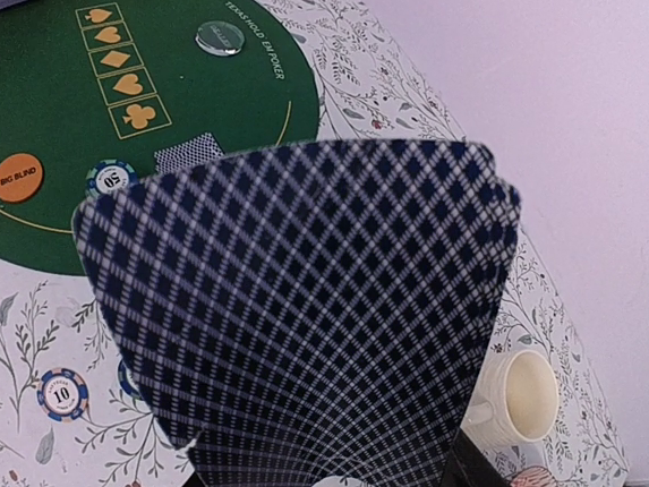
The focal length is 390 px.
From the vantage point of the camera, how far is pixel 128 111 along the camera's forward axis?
0.33m

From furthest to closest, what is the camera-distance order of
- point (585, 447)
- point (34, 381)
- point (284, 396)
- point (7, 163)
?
point (585, 447)
point (7, 163)
point (34, 381)
point (284, 396)

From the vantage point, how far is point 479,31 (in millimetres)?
480

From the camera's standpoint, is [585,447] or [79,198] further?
[585,447]

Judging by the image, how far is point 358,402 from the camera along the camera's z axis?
0.07 m

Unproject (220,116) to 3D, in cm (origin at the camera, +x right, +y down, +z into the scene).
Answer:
(-10.9, -13.2, 37.7)

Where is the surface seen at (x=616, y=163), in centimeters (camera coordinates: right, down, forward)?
(37.7, -10.1, 39.2)

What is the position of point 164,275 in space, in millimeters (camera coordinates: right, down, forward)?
(-20, 4, 45)

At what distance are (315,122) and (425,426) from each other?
0.40 metres

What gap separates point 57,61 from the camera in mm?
314

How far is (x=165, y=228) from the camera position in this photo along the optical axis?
0.143 ft

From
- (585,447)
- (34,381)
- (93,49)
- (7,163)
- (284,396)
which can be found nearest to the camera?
(284,396)

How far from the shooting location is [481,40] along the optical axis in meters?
0.48

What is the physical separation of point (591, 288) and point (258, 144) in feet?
1.62

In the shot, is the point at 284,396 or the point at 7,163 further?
the point at 7,163

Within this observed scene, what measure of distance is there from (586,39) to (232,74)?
17.63 inches

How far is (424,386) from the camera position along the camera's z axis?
6.4cm

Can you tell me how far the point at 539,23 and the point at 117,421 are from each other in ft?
2.09

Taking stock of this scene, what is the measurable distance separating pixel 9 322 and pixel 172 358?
0.28 metres

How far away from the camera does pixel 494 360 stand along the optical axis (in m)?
0.32

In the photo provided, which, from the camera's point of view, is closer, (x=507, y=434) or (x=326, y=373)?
(x=326, y=373)

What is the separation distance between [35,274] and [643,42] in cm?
67.0

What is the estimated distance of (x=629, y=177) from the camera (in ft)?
1.26
